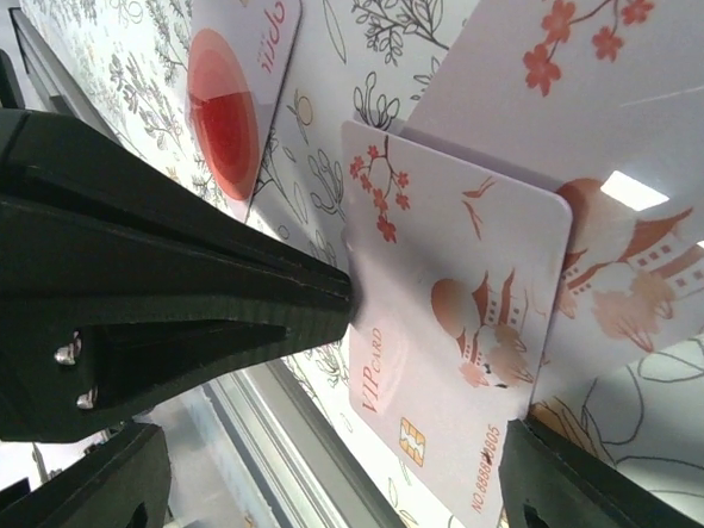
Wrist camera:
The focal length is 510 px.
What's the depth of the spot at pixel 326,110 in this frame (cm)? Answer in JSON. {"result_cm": 11.7}
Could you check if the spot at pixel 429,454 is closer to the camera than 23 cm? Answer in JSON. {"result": true}
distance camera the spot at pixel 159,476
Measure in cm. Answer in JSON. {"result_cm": 9.0}
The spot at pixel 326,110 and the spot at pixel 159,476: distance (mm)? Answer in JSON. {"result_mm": 83}
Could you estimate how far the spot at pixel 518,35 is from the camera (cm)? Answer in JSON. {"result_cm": 7.3}
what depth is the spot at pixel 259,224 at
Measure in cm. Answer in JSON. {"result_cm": 16.7}
